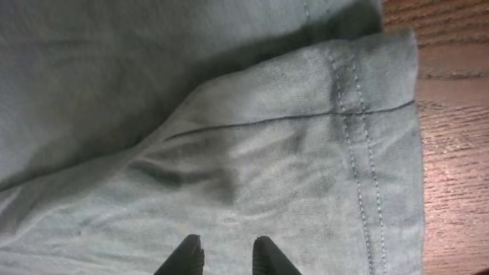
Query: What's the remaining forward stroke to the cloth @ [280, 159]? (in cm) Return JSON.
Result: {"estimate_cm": 2.2}
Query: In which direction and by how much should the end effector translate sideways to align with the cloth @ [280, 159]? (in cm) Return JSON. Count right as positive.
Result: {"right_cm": 2.1}
